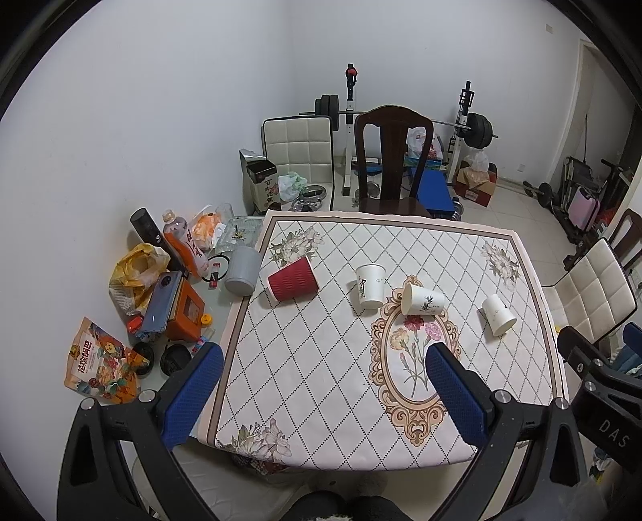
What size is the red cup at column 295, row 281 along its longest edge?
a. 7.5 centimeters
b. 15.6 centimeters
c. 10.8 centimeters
c.
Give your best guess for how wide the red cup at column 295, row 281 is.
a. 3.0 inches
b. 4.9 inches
a.
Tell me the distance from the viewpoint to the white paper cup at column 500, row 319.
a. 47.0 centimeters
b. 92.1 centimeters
a.
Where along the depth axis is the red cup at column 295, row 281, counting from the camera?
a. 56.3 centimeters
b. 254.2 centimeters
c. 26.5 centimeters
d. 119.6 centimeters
a.
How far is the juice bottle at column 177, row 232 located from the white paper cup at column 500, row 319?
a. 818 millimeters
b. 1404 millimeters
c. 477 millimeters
a.
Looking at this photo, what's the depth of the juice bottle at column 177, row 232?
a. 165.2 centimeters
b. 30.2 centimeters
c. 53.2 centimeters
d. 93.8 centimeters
c.
